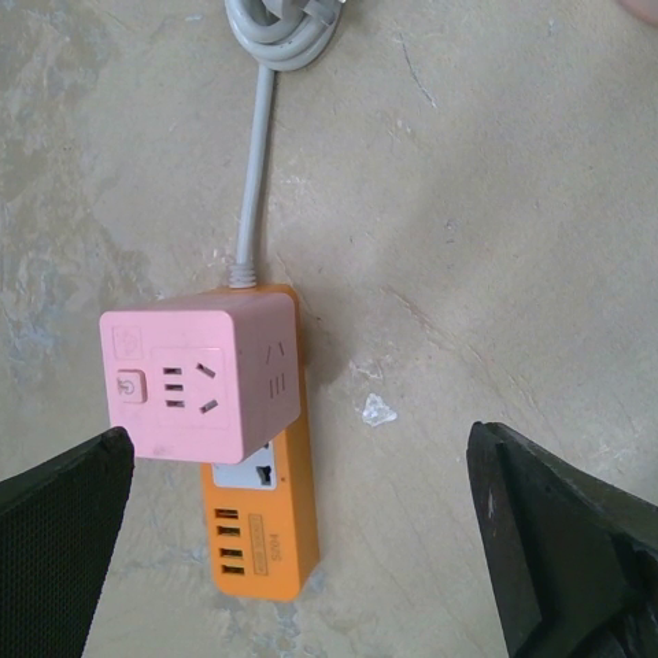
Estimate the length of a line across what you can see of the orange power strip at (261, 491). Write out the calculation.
Real size ~ 5.5 cm
Edge pixels: (205, 496), (313, 487)
Size in the image = sqrt((313 - 205)**2 + (496 - 487)**2) = 108 px
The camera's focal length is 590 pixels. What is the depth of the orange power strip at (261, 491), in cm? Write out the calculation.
Depth = focal length * real size / size in the image = 590 * 5.5 / 108 = 30.0 cm
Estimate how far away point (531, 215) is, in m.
0.26
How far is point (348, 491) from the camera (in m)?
0.31
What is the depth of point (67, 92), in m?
0.31
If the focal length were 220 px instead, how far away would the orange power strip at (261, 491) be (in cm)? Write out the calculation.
Depth = focal length * real size / size in the image = 220 * 5.5 / 108 = 11.2 cm
